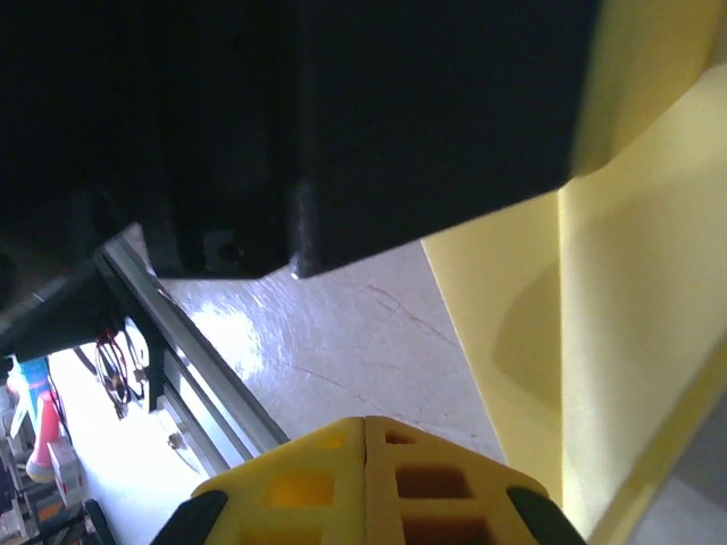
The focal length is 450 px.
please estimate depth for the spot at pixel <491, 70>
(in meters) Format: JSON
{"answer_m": 0.045}
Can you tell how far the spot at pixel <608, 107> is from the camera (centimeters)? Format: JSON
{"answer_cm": 4.8}
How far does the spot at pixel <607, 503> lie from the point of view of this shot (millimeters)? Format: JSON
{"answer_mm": 97}
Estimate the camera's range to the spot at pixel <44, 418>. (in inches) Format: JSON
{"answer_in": 25.2}
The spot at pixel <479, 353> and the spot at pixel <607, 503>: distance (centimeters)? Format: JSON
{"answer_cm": 4.1}
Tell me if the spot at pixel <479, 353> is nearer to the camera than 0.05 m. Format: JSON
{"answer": false}
